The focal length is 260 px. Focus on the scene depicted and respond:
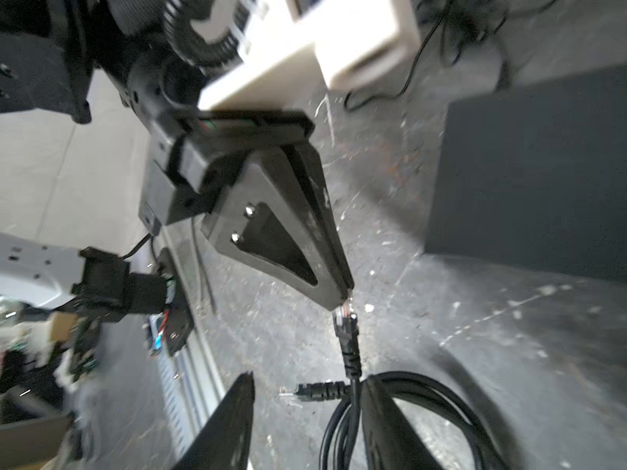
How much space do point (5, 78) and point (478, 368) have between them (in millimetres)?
292

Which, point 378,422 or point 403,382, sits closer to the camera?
point 378,422

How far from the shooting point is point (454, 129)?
0.18 metres

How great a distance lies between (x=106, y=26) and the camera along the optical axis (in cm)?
14.4

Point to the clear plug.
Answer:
[345,315]

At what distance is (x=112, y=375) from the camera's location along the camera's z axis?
0.57 metres

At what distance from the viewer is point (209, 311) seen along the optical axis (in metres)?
0.37

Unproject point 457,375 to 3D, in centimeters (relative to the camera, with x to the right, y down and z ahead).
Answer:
(9.2, 8.4, 17.0)

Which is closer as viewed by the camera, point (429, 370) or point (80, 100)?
point (80, 100)

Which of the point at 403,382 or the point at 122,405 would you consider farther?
the point at 122,405

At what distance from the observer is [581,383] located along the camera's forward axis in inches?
5.37

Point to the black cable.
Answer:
(350, 357)

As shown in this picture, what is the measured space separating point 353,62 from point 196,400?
40.3 cm

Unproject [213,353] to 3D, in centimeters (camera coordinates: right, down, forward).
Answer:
(-13.2, 14.7, 34.5)

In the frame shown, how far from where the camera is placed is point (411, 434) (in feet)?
0.22

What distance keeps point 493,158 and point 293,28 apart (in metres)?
0.14

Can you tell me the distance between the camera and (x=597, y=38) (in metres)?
0.16

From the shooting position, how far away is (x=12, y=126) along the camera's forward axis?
1.551 feet

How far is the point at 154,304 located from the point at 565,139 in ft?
1.66
